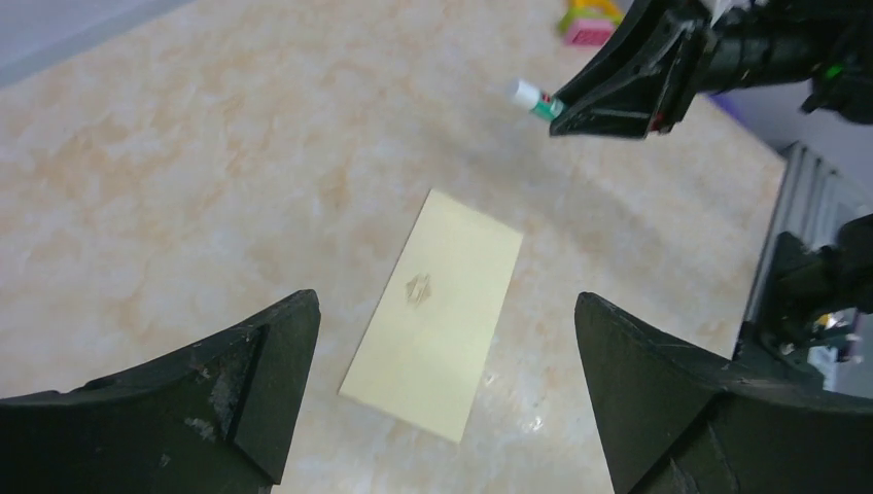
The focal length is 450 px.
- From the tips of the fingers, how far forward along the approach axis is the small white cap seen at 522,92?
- 23.7 centimeters.
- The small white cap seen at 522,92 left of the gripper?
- No.
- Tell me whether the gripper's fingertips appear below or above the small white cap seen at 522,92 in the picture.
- Below.
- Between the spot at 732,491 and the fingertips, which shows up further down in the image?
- The spot at 732,491.
